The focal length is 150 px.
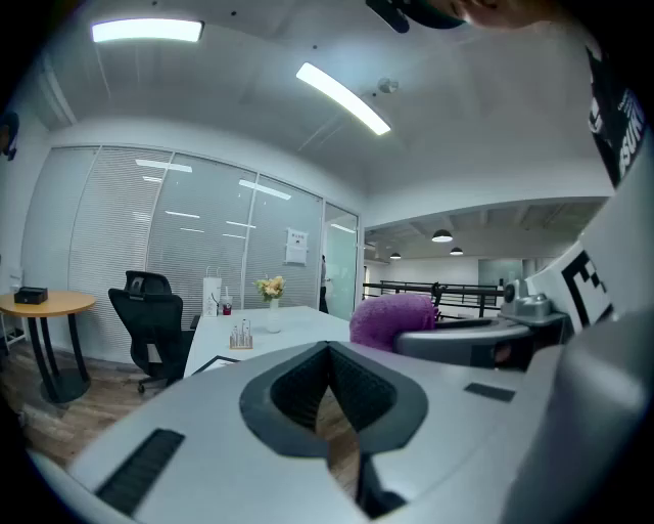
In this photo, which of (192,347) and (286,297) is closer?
(192,347)

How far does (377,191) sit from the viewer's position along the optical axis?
296.2 cm

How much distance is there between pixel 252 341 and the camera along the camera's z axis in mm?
683

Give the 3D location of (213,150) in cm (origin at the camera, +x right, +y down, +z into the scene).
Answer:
(-142.2, -141.8, 140.6)

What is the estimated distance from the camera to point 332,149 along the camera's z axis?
2652mm

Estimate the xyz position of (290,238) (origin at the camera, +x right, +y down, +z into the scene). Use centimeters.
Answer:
(-50.1, -35.1, 208.7)

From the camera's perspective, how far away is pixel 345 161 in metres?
2.90

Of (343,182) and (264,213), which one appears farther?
(343,182)

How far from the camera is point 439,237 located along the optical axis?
10.773 ft

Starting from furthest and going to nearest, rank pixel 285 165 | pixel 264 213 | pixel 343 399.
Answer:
pixel 285 165
pixel 264 213
pixel 343 399

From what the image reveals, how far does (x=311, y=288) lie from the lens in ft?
7.46

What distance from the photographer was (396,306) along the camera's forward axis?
12.7 centimetres

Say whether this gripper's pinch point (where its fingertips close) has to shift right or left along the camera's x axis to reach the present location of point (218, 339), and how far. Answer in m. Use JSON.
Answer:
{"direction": "left", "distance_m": 0.547}

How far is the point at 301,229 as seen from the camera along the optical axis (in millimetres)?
2210

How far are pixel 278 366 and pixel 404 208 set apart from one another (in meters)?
2.98

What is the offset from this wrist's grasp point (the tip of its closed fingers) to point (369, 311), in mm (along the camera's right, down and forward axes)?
(30, -11, 23)

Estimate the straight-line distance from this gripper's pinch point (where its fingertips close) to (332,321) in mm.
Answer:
1085

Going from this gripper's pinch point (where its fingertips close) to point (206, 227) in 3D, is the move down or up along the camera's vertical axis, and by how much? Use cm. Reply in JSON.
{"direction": "up", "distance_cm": 45.6}

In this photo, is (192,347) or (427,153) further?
(427,153)

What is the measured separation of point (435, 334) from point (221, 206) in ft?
6.76

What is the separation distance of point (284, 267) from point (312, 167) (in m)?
1.76

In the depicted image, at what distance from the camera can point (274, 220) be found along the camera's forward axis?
194.1 cm

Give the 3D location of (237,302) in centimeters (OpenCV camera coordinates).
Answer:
(-103.1, 44.1, 161.1)

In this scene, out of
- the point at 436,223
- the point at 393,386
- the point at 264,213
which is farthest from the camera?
the point at 436,223

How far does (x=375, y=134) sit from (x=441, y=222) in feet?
10.33

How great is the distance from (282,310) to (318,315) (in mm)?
353

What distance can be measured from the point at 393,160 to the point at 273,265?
3.03 m
